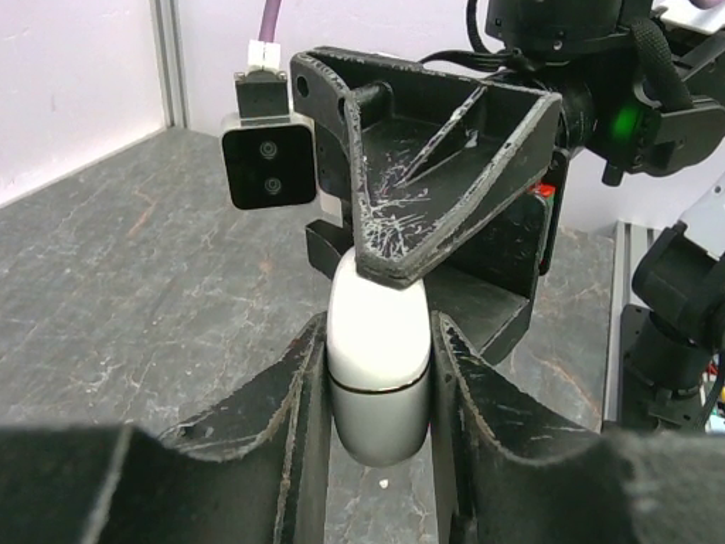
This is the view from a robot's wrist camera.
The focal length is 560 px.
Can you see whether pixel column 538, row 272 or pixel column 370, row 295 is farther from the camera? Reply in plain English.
I'd go with pixel column 538, row 272.
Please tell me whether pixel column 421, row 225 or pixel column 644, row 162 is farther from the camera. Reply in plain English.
I think pixel column 644, row 162.
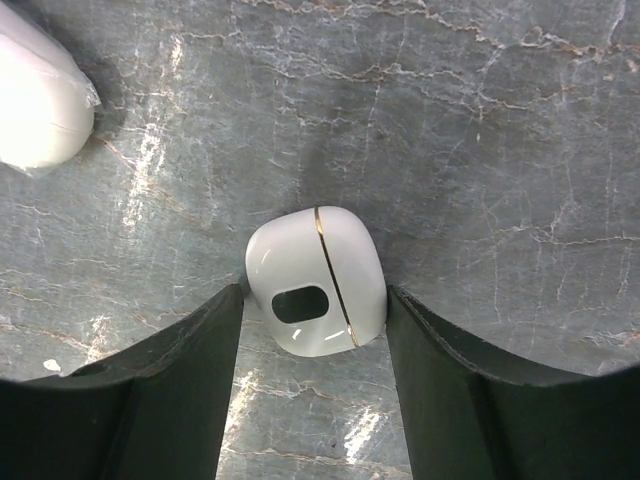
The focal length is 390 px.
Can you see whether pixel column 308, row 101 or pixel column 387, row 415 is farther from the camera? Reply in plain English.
I'd go with pixel column 387, row 415.
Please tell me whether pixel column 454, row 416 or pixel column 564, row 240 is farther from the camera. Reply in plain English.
I think pixel column 564, row 240.
